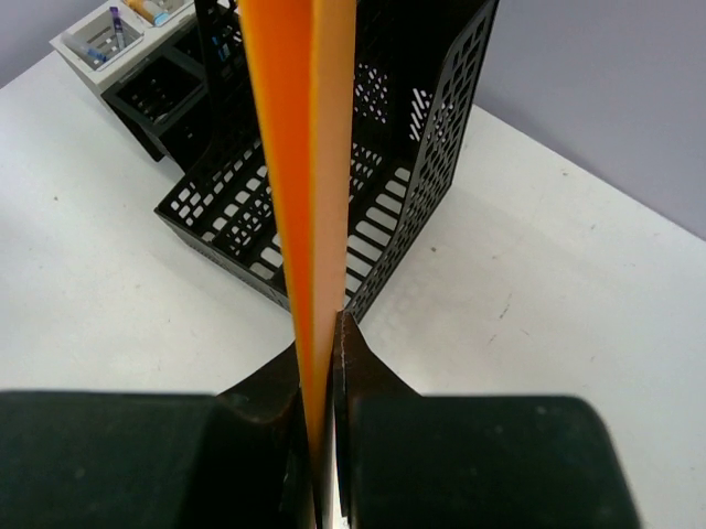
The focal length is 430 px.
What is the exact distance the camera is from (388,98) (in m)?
0.499

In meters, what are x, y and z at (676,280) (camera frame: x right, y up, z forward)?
(0.381, -0.011, 0.503)

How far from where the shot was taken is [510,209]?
552 mm

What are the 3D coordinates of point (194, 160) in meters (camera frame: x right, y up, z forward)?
(-0.197, 0.137, 0.533)

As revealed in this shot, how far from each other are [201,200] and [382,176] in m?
0.235

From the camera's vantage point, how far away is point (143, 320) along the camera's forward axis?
0.531m

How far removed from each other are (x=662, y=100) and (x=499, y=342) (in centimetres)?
30.1

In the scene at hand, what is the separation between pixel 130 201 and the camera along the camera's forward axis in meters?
0.597

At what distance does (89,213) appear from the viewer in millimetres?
594

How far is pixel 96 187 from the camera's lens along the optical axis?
0.609m

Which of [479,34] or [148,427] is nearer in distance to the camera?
[148,427]

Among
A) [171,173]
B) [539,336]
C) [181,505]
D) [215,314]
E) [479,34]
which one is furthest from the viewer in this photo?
[171,173]

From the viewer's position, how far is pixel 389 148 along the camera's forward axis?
0.570 meters

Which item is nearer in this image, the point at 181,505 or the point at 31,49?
the point at 181,505

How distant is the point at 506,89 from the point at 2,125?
755 millimetres

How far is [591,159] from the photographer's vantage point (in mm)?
552

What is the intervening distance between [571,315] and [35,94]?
0.854m

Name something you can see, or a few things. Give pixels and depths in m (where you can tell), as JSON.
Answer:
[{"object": "book", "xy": [303, 165]}, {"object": "rack", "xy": [386, 198], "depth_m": 0.567}]
